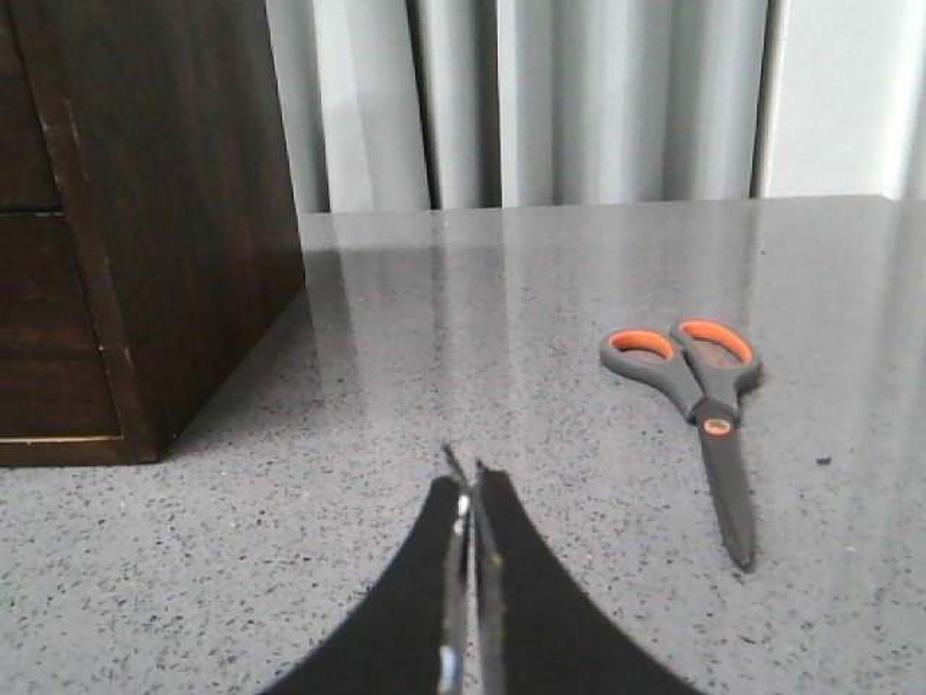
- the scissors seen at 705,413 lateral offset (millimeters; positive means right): +107
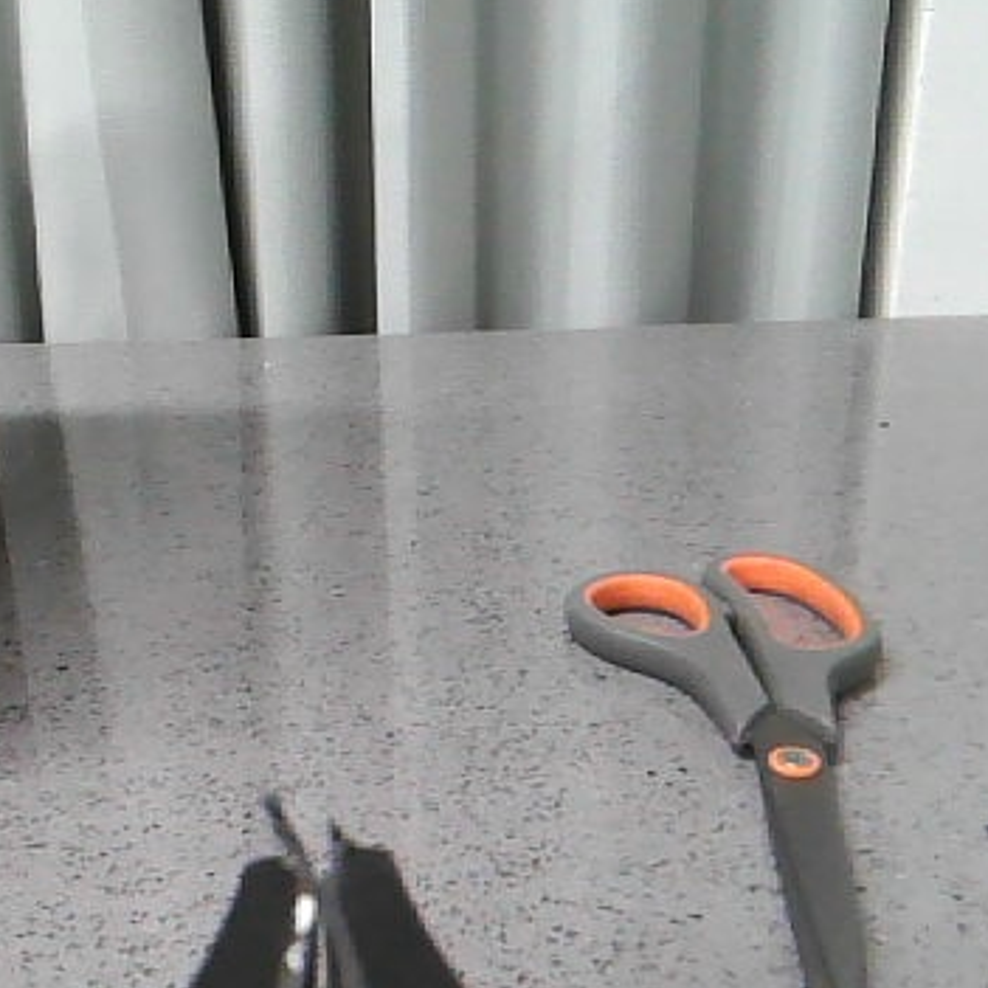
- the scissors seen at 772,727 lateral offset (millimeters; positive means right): +107
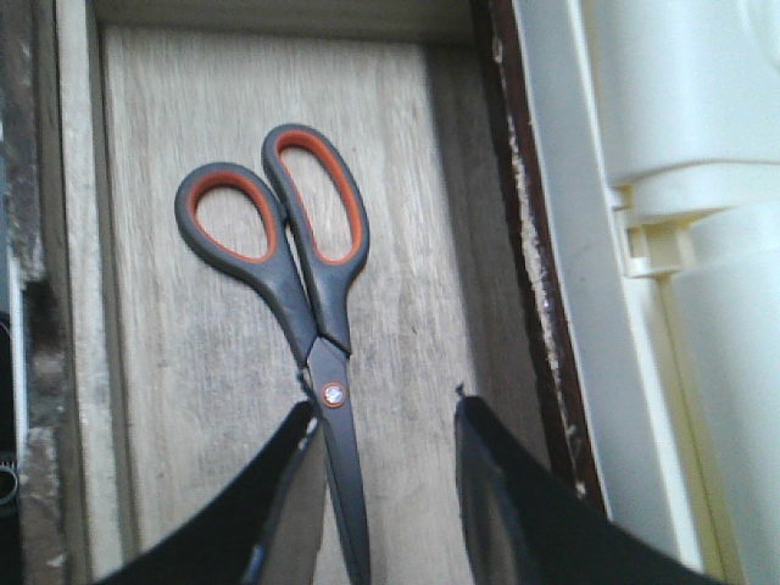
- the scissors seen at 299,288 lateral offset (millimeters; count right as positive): -38
